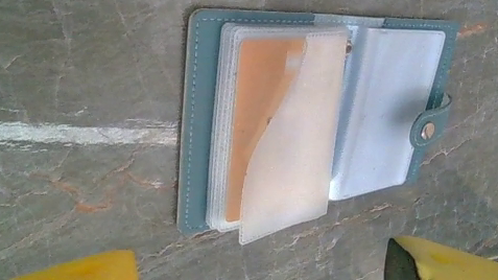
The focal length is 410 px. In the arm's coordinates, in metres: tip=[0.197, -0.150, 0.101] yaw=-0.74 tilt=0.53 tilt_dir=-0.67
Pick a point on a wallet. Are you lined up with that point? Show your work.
Wallet: pixel (312, 110)
Going straight down, the gripper lands at: (147, 113)
Error right in the image ≈ 0.070 m
Error up in the image ≈ -0.009 m
Image right, in the arm's axes = (cos(yaw), sin(yaw)) = (cos(-0.74), sin(-0.74)) = (0.738, -0.674)
Image up, in the arm's axes = (-sin(yaw), cos(yaw)) = (0.674, 0.738)
Move = error right × image right + error up × image up = 0.070 × (0.738, -0.674) + (-0.009) × (0.674, 0.738) = (0.046, -0.054) m
Target = tip + move = (0.197, -0.150) + (0.046, -0.054) = (0.243, -0.204) m
Distance to move = √(0.046² + (-0.054)²) = 0.071 m
Lined up (within 0.02 m)? 0.071 ≥ 0.02, so no
